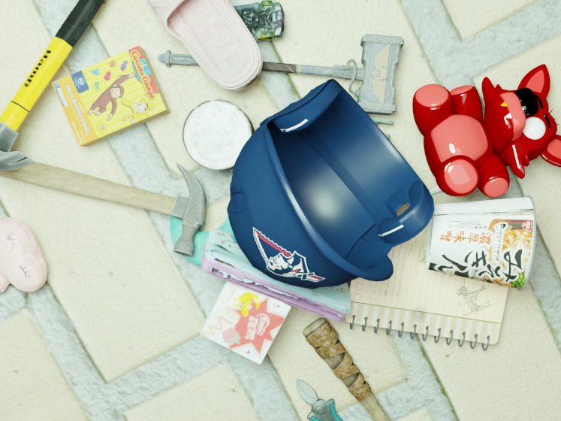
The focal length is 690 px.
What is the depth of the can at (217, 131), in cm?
91.6
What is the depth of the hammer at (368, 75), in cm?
92.0
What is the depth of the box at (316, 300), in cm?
92.7
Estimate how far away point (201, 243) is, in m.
0.94
